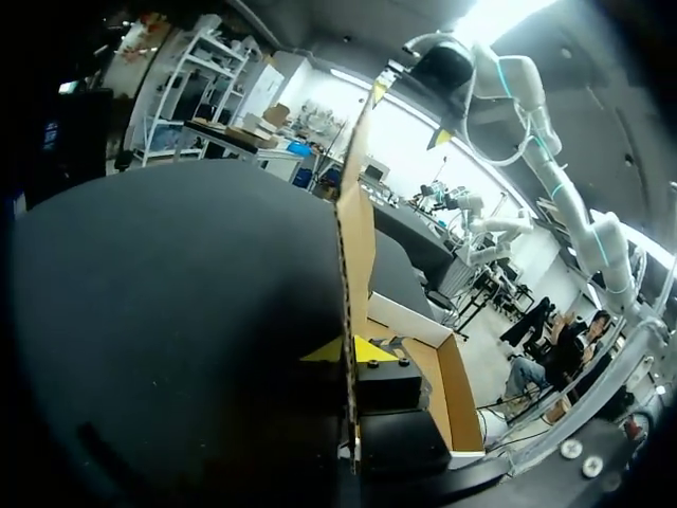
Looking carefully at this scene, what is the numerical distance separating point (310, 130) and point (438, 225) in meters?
3.276

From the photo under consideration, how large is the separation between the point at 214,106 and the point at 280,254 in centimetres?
340.3

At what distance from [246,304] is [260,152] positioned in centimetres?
128.3

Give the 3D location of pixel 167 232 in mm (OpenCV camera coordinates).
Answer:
(-236, -39, 218)

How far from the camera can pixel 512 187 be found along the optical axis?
3.928 metres

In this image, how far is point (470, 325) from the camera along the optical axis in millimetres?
2638

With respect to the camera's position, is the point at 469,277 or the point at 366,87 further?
the point at 366,87

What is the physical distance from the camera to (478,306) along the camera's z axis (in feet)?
6.437

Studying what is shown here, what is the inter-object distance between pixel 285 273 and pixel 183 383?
0.649 ft

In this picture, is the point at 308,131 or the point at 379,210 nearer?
the point at 379,210

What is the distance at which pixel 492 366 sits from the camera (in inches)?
78.41

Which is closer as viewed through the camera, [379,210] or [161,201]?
[161,201]

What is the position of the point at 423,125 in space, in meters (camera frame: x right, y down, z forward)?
(1.569, -2.848, 3.827)

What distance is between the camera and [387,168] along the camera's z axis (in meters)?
4.314

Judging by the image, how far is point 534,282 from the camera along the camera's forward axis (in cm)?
417.0

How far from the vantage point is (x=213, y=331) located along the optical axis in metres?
0.162

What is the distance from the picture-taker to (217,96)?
7.061ft

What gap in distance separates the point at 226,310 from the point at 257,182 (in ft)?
1.541

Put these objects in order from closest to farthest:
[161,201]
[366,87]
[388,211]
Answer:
[161,201], [388,211], [366,87]

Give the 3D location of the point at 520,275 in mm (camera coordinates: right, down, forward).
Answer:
(4294, 345, 4324)

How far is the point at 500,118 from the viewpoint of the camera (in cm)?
236.7

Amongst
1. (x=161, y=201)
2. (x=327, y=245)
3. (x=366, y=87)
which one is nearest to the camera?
(x=161, y=201)

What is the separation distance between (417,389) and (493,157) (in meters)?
5.274
